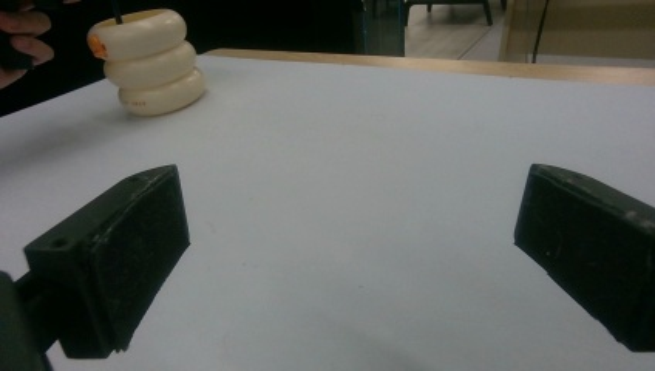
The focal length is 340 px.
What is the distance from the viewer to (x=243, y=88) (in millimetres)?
427

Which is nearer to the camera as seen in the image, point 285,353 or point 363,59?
point 285,353

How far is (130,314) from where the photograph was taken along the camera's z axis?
6.6 cm

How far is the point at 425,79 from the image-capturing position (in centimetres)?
36.3

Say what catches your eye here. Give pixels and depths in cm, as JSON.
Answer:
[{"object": "holder", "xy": [150, 62], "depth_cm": 35.9}]

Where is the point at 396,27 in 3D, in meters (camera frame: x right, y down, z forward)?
(0.405, -0.923, 1.955)

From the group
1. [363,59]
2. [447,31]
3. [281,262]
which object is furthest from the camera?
[447,31]

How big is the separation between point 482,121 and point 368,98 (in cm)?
11.7

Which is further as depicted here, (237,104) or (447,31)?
(447,31)

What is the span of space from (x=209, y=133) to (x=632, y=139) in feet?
1.125

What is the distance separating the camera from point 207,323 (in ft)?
0.538

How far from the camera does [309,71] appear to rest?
0.445 meters

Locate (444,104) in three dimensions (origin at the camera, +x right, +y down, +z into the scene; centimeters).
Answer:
(10.8, -7.5, 31.0)

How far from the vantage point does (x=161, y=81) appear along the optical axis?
14.65 inches

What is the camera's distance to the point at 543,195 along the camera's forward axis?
0.270 feet

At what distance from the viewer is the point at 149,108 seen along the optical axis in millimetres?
382

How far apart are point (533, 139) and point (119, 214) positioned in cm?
26.4

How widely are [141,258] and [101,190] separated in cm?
25.9
